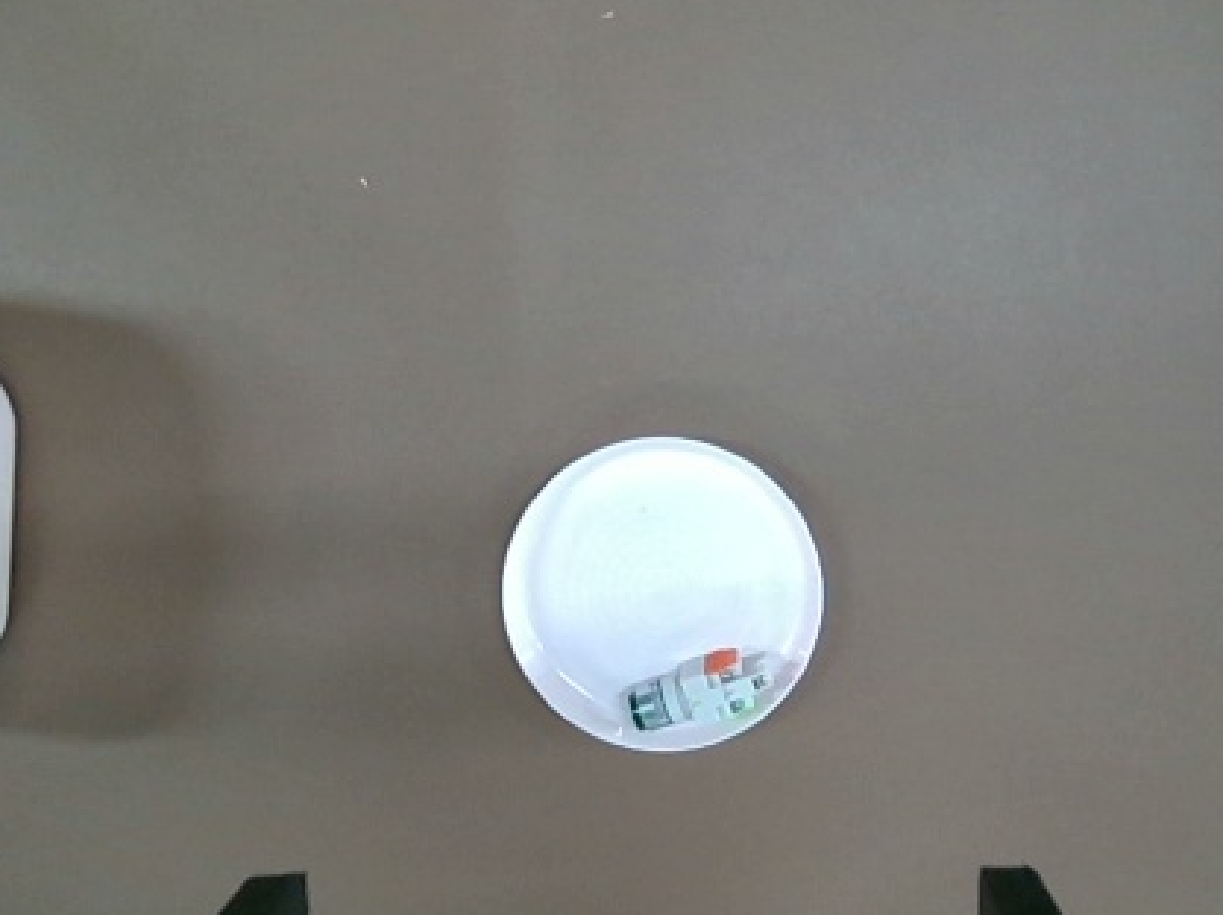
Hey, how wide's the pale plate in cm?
18.5 centimeters
